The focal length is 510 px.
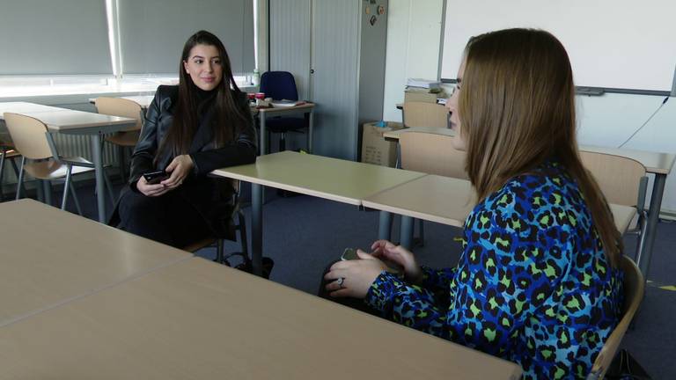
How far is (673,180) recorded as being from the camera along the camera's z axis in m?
4.11

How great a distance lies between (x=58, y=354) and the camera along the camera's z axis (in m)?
0.73

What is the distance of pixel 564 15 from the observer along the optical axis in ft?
14.1

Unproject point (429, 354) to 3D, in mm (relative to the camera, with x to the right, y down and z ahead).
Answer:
(137, 245, 751)

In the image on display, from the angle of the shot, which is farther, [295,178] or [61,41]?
[61,41]

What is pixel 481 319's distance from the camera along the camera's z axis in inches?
31.8

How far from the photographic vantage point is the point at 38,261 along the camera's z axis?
1.05 metres

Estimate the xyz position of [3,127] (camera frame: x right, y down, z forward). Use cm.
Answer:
(-233, -44, 352)

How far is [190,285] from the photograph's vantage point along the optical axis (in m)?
0.95

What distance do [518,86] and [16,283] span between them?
97 cm

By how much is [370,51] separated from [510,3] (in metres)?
1.45

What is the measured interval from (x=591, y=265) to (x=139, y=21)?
4.64 m

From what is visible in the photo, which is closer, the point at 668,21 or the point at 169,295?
the point at 169,295

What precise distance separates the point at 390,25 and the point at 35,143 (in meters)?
3.80

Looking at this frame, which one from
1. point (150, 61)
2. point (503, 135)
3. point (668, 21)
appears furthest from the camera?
point (150, 61)

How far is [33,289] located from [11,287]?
0.05m

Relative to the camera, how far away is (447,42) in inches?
198

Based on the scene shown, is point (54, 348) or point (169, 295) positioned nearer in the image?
point (54, 348)

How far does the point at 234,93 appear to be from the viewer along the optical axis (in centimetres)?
220

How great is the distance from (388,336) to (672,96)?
422 centimetres

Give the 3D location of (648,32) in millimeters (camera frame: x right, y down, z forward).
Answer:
(2448, -1239, 3990)

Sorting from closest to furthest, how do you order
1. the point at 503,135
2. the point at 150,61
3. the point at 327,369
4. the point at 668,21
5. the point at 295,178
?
the point at 327,369, the point at 503,135, the point at 295,178, the point at 668,21, the point at 150,61

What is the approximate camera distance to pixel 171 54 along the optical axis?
193 inches
